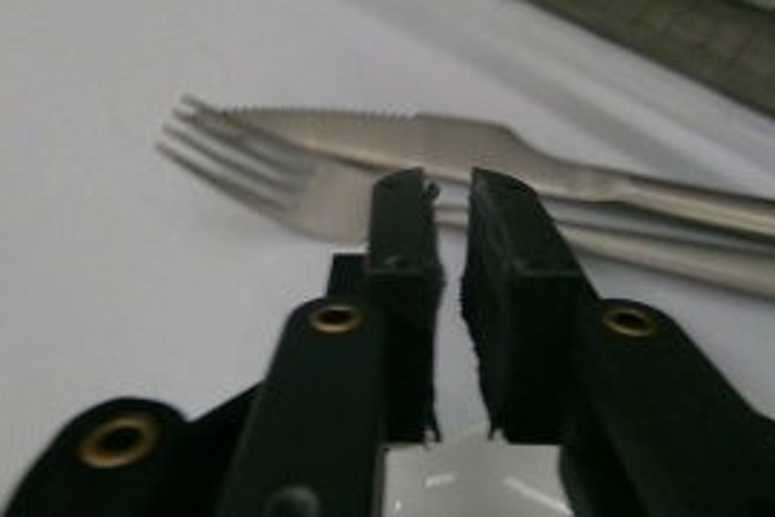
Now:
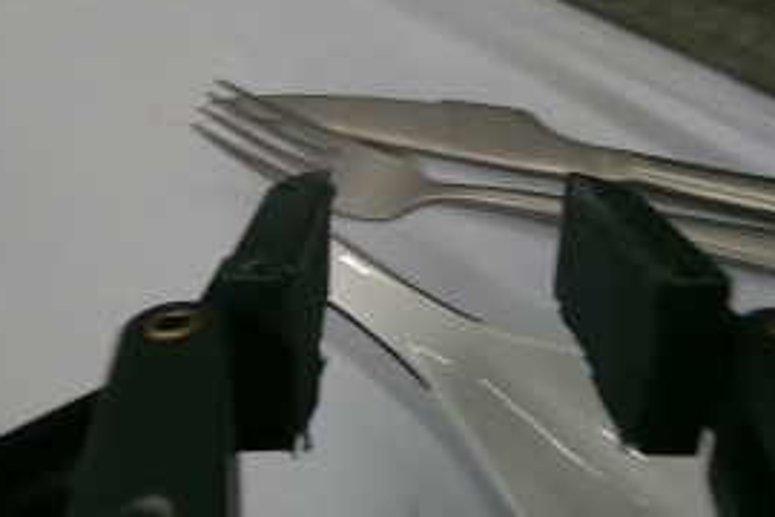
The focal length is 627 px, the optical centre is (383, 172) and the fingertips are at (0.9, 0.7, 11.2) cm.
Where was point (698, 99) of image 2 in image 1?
[681, 113]
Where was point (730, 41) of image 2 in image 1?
[712, 53]
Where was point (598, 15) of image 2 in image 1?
[577, 24]
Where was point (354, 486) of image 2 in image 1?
out of view
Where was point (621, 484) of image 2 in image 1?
out of view
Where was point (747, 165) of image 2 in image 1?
[732, 183]
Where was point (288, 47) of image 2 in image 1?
[258, 58]
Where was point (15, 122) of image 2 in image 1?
out of view
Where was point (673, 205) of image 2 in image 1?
[655, 225]
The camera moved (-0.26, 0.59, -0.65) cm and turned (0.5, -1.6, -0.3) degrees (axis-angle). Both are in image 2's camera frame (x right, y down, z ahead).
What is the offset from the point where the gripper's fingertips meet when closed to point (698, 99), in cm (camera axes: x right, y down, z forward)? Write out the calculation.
Same point in image 1: (681, 113)
Lens distortion: small
Without the rotation = (681, 113) rotated by (-0.5, 1.6, 0.3) degrees = (703, 119)
Disparity in y = 119 − 99 = 20 px
Pixels from centre = 119 − 172 = -53 px
Depth = (focal length × move down − pixels from centre × move ahead) / disparity = (627 × 0.59 − (-53) × (-0.65)) / 20 = (369.93 − 34.45) / 20 = 335.48 / 20 = 16.8 cm
Right of the camera = (x − centre x) × depth / focal length = (698 − 383) × 16.8 / 627 = 8.4 cm
Down from the camera = (y − centre y) × depth / focal length = (99 − 172) × 16.8 / 627 = -2.0 cm
Offset = (right, down, depth) − fingertips = (8.4, -2.0, 16.8) − (0.9, 0.7, 11.2) = (7.5, -2.7, 5.6) cm
Between the fingers? no
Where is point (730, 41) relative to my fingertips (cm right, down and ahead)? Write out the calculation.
Same point in image 1: (712, 53)
Lens distortion: small
Without the rotation = (712, 53) rotated by (-0.5, 1.6, 0.3) degrees = (735, 59)
Disparity in y = 59 − 41 = 18 px
Pixels from centre = 59 − 172 = -113 px
Depth = (focal length × move down − pixels from centre × move ahead) / disparity = (627 × 0.59 − (-113) × (-0.65)) / 18 = (369.93 − 73.45) / 18 = 296.48 / 18 = 16.5 cm
Right of the camera = (x − centre x) × depth / focal length = (730 − 383) × 16.5 / 627 = 9.1 cm
Down from the camera = (y − centre y) × depth / focal length = (41 − 172) × 16.5 / 627 = -3.4 cm
Offset = (right, down, depth) − fingertips = (9.1, -3.4, 16.5) − (0.9, 0.7, 11.2) = (8.2, -4.1, 5.3) cm
Between the fingers? no
